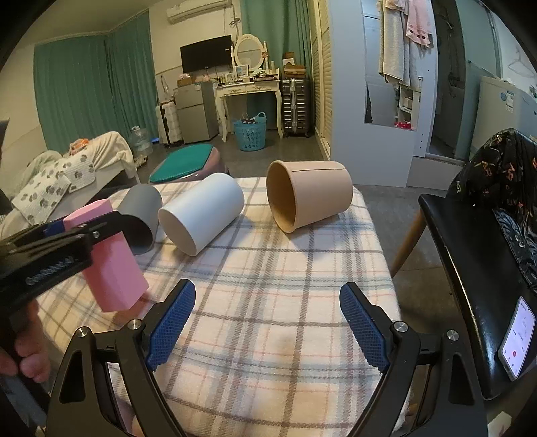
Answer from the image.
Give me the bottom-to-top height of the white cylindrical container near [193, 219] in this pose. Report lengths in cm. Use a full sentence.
In this pose, the height of the white cylindrical container near [193, 219] is 6.8 cm.
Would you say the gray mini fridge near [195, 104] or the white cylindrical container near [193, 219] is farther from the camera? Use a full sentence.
Seen from the camera, of the gray mini fridge near [195, 104] and the white cylindrical container near [193, 219] the further one is the gray mini fridge.
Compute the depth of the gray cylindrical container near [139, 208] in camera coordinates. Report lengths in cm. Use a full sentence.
Seen from the camera, the gray cylindrical container near [139, 208] lies at a depth of 23.9 cm.
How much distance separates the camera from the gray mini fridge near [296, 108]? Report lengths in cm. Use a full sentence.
The scene depth at the gray mini fridge near [296, 108] is 203.4 cm.
